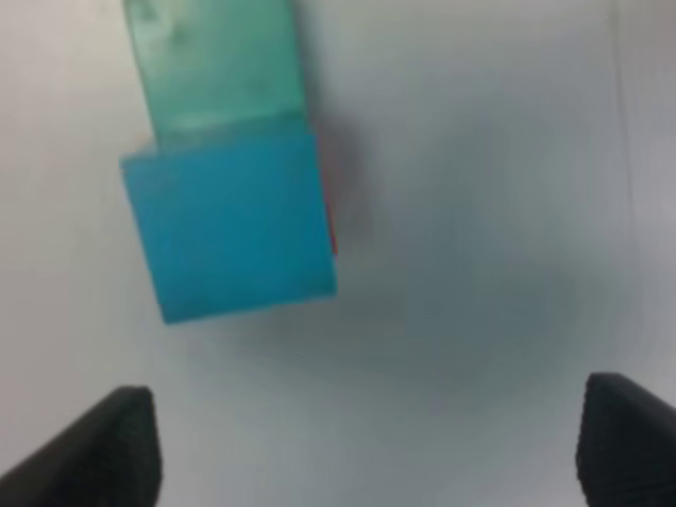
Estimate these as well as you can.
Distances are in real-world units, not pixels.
Q: How far is the spot at (5, 406) away from the spot at (31, 184)?
A: 0.084 m
Q: How far is it from the spot at (295, 385) over to the spot at (18, 410)?
A: 0.102 m
Q: I want to know how far the spot at (645, 79) is from the spot at (615, 268).
A: 0.073 m
Q: The spot at (387, 286) closer than 0.1 m to the lens?
A: No
